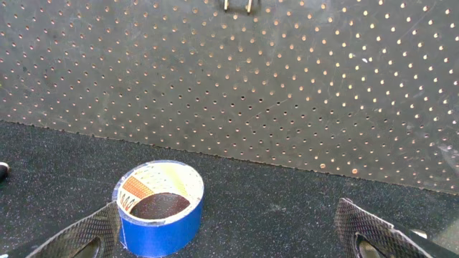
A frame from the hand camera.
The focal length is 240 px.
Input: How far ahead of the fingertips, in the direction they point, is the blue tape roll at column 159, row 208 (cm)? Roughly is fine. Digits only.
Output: 13
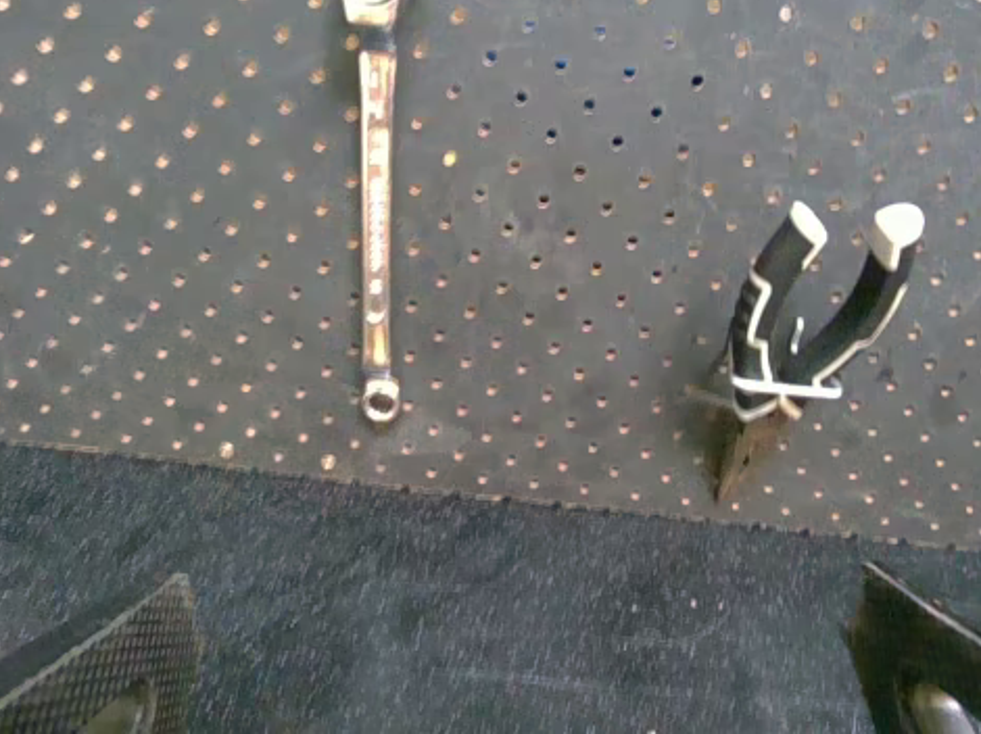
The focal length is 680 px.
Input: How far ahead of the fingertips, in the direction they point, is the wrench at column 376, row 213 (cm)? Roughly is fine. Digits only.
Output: 20
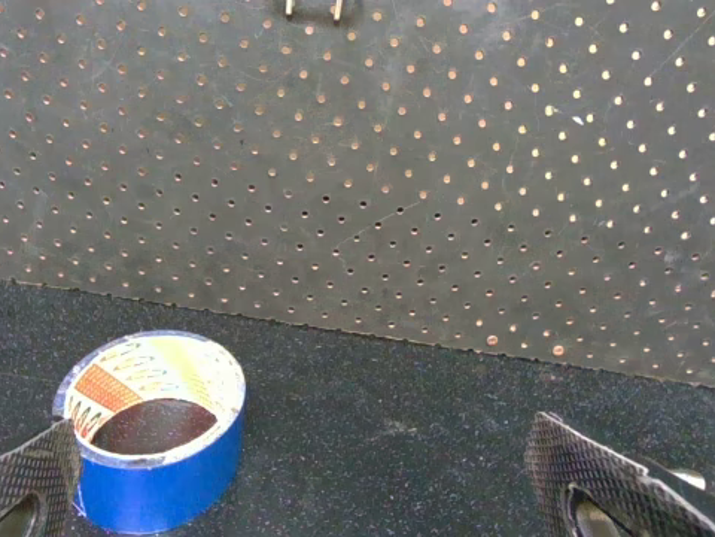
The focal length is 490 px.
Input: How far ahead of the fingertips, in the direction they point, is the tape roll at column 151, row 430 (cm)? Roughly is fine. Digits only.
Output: 13
